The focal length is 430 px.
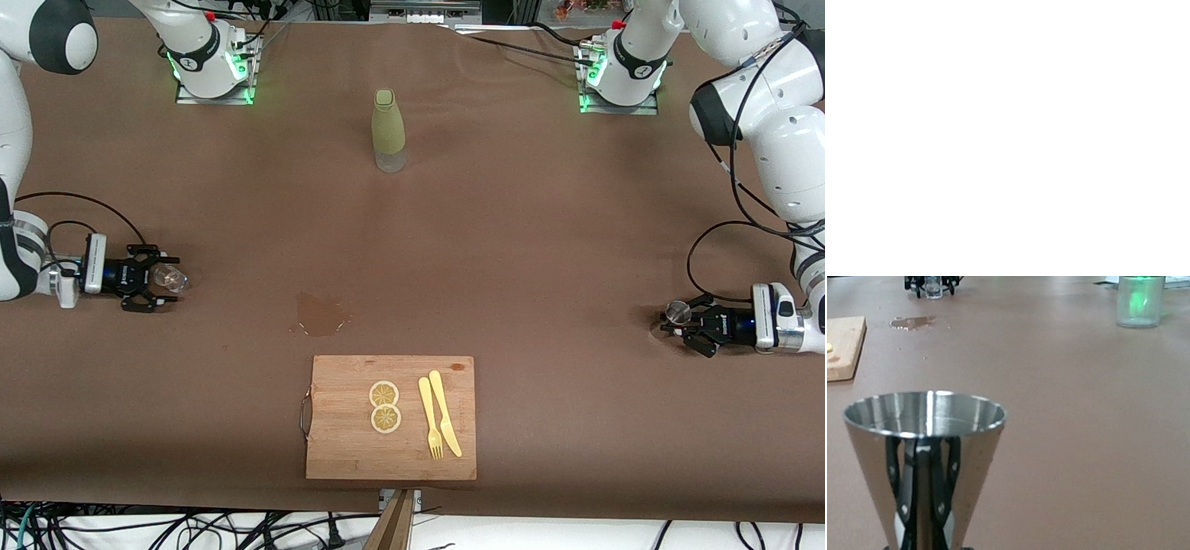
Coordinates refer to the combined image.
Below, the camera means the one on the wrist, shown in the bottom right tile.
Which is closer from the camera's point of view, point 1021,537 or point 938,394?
point 938,394

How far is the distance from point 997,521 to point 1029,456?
0.087 meters

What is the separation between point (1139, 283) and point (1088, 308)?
0.667 ft

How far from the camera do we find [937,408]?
15.5cm

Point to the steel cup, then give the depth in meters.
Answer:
[924,472], 0.110 meters

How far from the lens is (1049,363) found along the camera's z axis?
1.853ft

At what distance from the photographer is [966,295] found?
3.739 feet

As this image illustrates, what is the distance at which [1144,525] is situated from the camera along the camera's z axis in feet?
0.867

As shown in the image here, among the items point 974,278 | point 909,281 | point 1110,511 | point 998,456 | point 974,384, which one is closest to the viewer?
point 1110,511

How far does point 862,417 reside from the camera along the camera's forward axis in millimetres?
132

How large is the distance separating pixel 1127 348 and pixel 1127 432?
0.919ft

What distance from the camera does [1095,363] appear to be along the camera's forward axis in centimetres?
56.4

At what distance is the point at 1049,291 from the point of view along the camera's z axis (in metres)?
1.170

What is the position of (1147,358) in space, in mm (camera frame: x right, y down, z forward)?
(180, -72, 589)

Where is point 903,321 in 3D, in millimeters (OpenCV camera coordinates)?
(-206, -181, 830)

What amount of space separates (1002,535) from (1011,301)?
0.863m

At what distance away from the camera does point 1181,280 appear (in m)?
1.198

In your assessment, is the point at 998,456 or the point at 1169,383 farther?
the point at 1169,383
